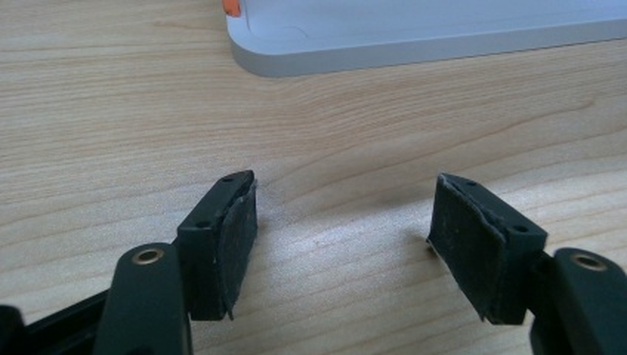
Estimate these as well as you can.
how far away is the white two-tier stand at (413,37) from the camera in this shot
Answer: Approximately 15.0 cm.
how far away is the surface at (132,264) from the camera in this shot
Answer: Approximately 6.1 cm.
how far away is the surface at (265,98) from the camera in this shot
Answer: Approximately 13.9 cm.
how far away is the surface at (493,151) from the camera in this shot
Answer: Approximately 13.0 cm.
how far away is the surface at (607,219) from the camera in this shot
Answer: Approximately 11.6 cm.
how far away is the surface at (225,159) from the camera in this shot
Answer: Approximately 12.3 cm.
